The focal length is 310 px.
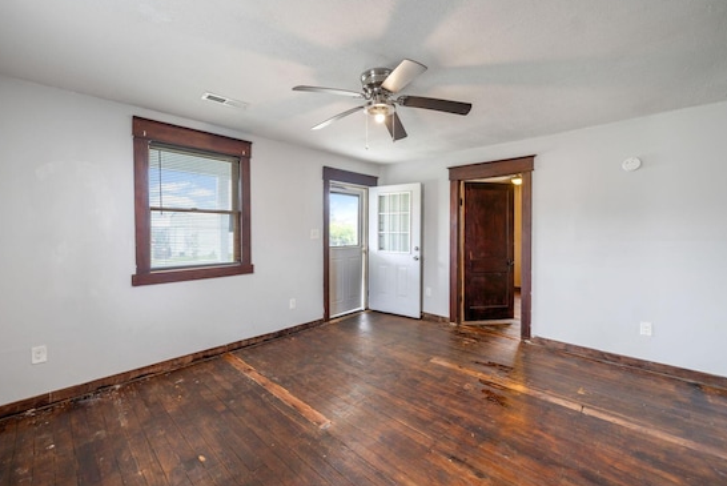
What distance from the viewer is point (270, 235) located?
3814 millimetres

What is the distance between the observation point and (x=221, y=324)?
337cm

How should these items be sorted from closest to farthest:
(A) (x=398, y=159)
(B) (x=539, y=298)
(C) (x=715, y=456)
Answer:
(C) (x=715, y=456), (B) (x=539, y=298), (A) (x=398, y=159)

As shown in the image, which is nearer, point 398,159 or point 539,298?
point 539,298

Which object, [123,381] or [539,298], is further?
[539,298]

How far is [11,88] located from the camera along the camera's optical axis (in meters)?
2.24

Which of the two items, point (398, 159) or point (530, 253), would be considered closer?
point (530, 253)

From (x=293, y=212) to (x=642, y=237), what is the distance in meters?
3.82

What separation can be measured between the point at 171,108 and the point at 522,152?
3.83 meters

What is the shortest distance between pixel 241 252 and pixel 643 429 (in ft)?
12.4

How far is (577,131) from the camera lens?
133 inches

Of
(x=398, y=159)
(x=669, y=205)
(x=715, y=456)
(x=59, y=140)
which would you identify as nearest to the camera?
(x=715, y=456)

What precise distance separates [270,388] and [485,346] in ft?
7.88

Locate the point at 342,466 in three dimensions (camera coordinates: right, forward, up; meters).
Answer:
(-0.12, 1.75, -1.28)

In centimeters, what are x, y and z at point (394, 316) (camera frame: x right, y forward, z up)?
(50, 484, -115)

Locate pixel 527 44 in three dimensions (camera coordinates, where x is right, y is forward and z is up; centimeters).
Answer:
(98, 183, 118)

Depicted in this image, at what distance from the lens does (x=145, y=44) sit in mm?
1847

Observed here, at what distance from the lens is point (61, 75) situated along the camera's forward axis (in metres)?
2.21

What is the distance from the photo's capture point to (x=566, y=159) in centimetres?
347

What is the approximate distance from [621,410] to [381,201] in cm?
367

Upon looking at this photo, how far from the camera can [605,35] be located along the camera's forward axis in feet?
5.74

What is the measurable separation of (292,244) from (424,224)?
2.00 metres

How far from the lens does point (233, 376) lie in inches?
112
